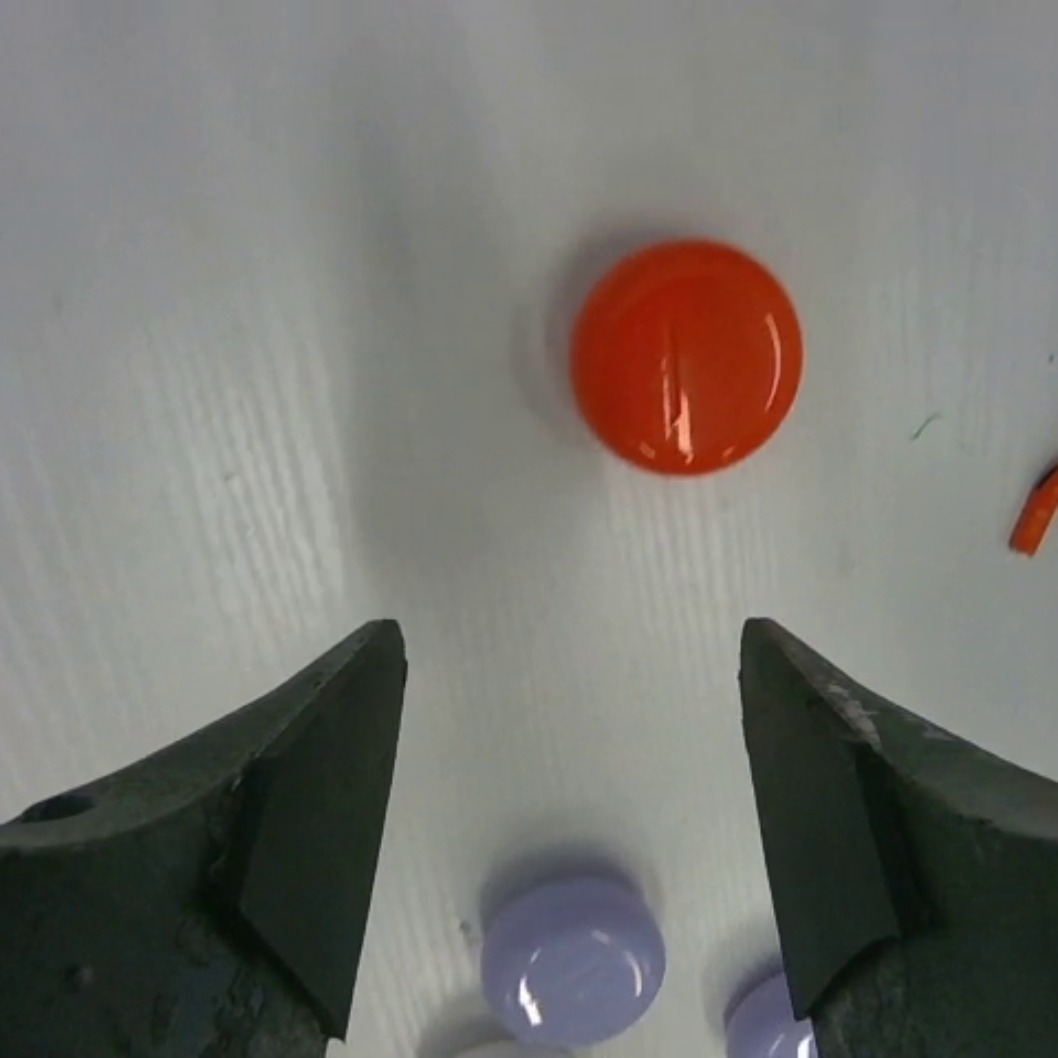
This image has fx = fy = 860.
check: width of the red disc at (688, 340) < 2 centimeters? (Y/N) N
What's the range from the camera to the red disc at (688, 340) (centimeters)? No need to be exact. 17 centimeters
